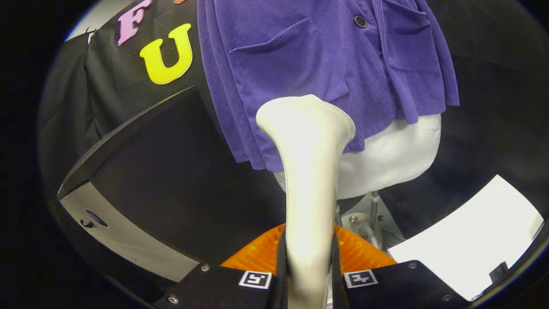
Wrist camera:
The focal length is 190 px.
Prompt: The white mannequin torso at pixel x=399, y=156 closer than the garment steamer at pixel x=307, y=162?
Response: no

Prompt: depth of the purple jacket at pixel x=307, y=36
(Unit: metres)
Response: 0.203 metres

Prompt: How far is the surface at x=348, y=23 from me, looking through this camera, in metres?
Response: 0.180 metres

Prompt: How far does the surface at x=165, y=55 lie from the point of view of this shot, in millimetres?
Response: 672 millimetres

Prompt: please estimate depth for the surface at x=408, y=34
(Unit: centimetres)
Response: 17.2 centimetres

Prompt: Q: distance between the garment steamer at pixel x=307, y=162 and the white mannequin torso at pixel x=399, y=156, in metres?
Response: 0.279 metres

